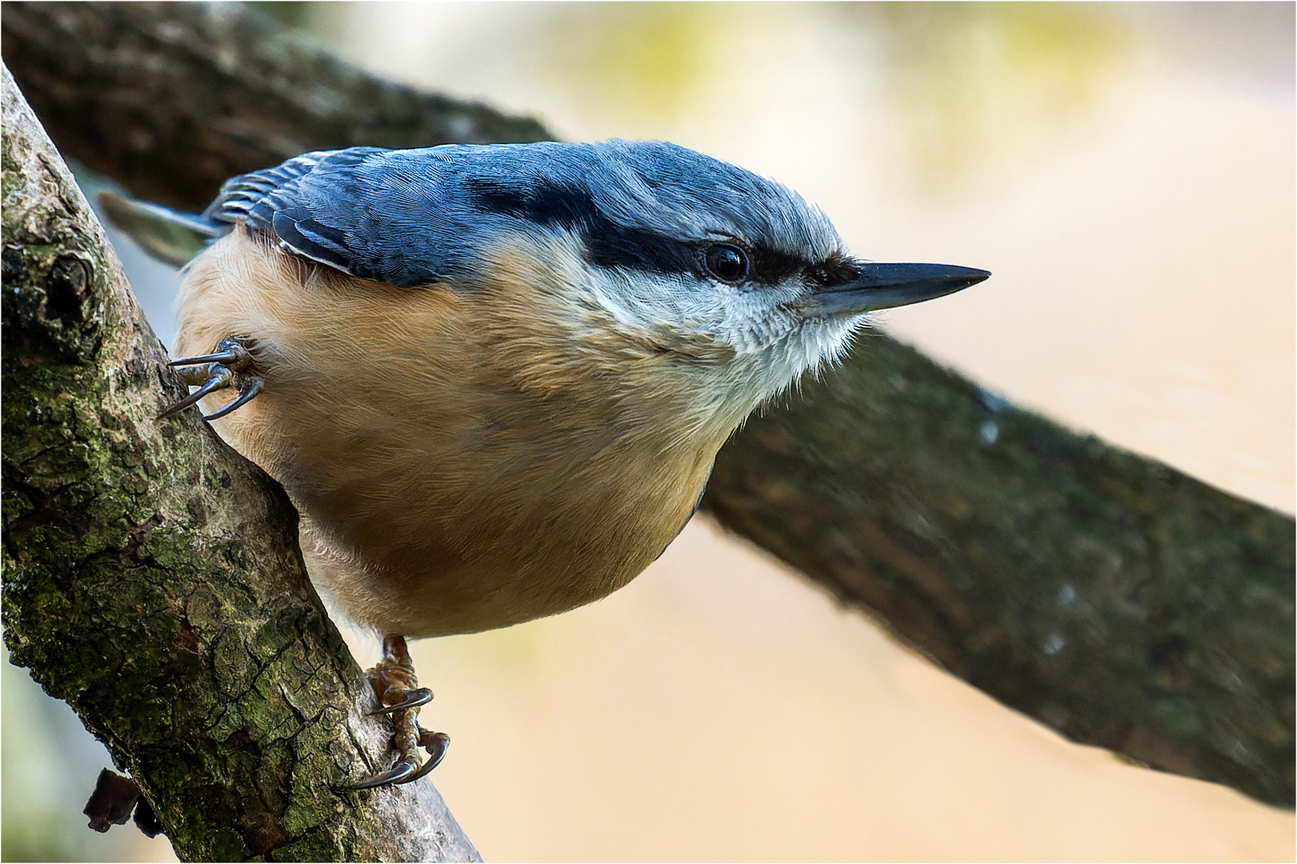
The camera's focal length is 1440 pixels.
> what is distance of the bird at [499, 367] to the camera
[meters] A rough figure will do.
0.17 meters
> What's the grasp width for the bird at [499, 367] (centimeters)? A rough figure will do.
6 centimeters
